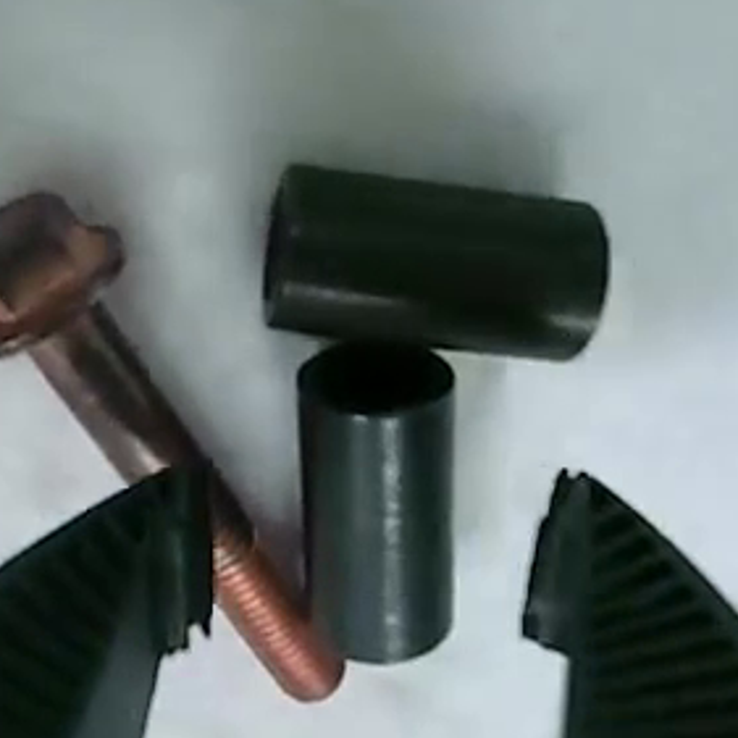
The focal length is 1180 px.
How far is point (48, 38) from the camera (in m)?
0.12
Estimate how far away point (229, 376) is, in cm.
14.2
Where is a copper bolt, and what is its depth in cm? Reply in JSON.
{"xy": [24, 279], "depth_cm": 12.1}
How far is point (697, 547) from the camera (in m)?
0.16
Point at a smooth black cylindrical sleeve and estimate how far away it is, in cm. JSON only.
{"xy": [374, 397], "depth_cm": 13.3}
